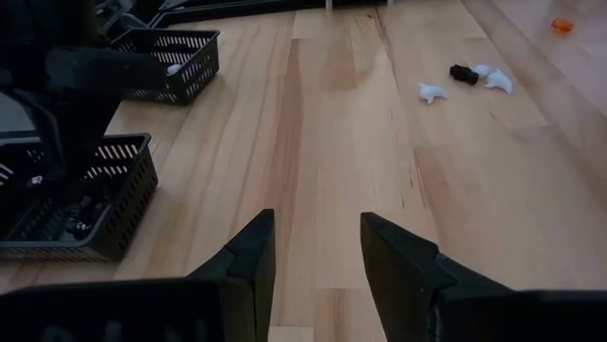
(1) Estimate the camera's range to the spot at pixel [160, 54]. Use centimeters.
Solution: ~45.8 centimeters.
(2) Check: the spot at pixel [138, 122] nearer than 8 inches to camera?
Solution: Nope.
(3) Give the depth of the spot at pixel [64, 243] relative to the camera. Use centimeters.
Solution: ~20.3 centimeters.
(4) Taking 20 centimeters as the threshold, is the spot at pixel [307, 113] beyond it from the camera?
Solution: Yep.
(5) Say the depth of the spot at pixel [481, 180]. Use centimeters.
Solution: ~26.3 centimeters.
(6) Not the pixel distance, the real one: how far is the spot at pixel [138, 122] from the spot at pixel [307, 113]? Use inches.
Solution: ~8.4 inches.
